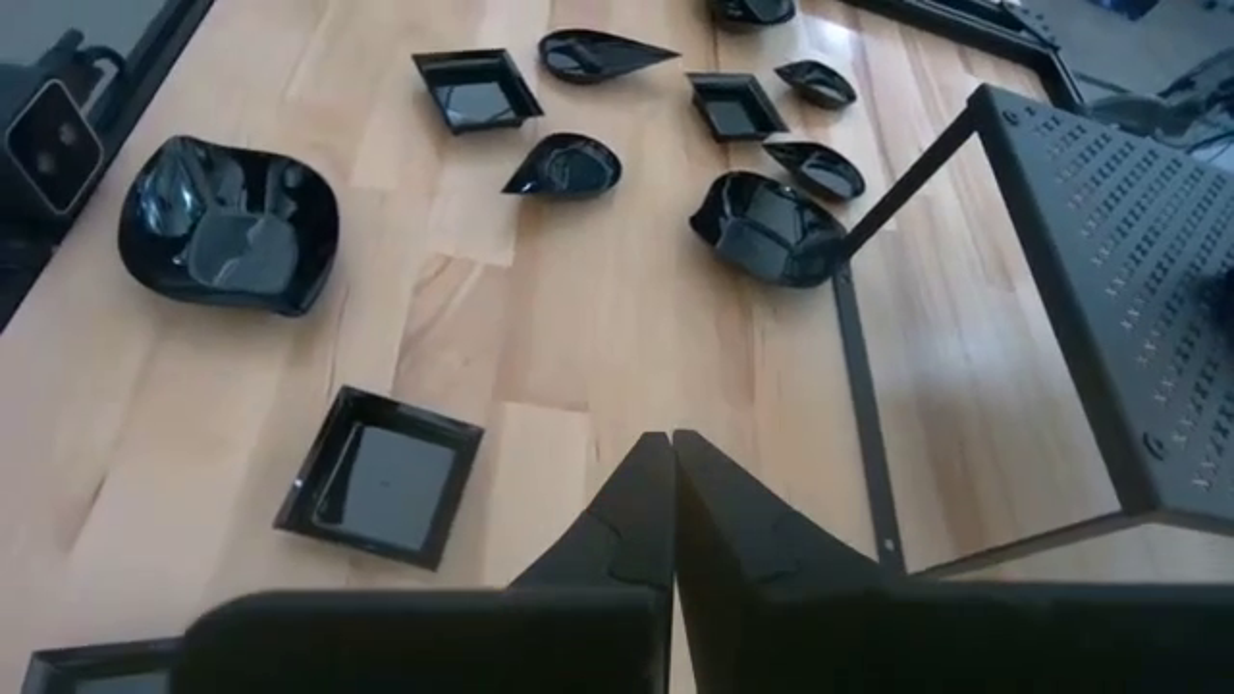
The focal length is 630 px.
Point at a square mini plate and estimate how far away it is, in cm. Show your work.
Position in the image: (375, 494)
Opposite edges: (307, 454), (457, 502)
Span in the image = √((457 − 307)² + (502 − 454)²) = 157 px
True span ≈ 6.2 cm
Distance from the camera = focal length × true span / span in the image = 630 × 6.2 / 157 = 24.9 cm
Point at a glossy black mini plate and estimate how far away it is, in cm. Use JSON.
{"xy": [735, 106], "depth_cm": 45.6}
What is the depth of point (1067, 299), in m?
0.242
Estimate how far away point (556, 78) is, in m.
0.426
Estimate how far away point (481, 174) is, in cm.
36.3
